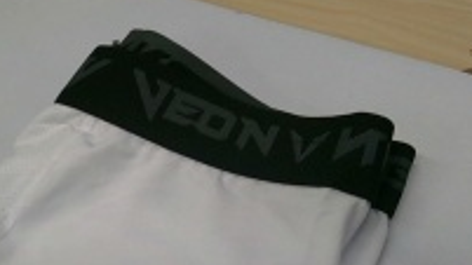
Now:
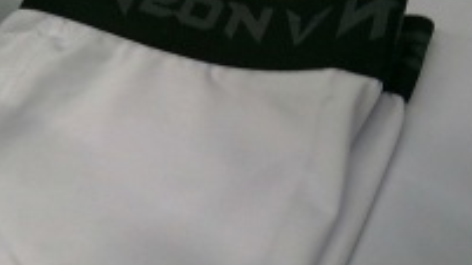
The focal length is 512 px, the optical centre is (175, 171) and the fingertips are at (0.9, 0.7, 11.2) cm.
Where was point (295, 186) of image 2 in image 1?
out of view
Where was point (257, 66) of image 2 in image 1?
[263, 177]
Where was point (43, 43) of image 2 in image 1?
[75, 137]
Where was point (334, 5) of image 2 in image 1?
[332, 131]
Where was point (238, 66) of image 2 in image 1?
[246, 176]
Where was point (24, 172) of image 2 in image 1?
[49, 253]
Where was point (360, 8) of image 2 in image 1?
[353, 137]
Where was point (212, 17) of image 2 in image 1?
[226, 130]
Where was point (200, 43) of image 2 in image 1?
[215, 151]
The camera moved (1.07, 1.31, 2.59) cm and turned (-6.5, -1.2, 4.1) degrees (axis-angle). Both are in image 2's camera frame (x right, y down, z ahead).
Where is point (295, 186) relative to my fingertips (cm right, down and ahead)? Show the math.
Same point in image 1: out of view, so can't triangulate
Depth ≈ 16.5 cm
Right of the camera = (x - centre x) * depth / focal length = (295 - 175) * 16.5 / 512 = 3.9 cm
Down from the camera = (y - centre y) * depth / focal length = (186 - 171) * 16.5 / 512 = 0.5 cm
From the fingertips = (right, down, depth) - fingertips = (3.9, 0.5, 16.5) - (0.9, 0.7, 11.2) = (3.0, -0.2, 5.3) cm
Between the fingers? no
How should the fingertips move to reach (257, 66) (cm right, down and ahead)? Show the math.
Same point in image 1: (263, 177)
Lens distortion: small
Without the rotation = (263, 177) rotated by (6.5, 1.2, -4.1) degrees = (273, 112)
Parallax in y = 112 - 66 = 46 px
Pixels from centre = 112 - 171 = -59 px
Depth = (focal length * move down - pixels from centre * move ahead) / parallax = (512 * 1.31 - (-59) * 2.59) / 46 = (670.72 - (-152.81)) / 46 = 823.53 / 46 = 17.9 cm
Right of the camera = (x - centre x) * depth / focal length = (257 - 175) * 17.9 / 512 = 2.9 cm
Down from the camera = (y - centre y) * depth / focal length = (66 - 171) * 17.9 / 512 = -3.7 cm
From the fingertips = (right, down, depth) - fingertips = (2.9, -3.7, 17.9) - (0.9, 0.7, 11.2) = (2.0, -4.4, 6.7) cm
Between the fingers? no
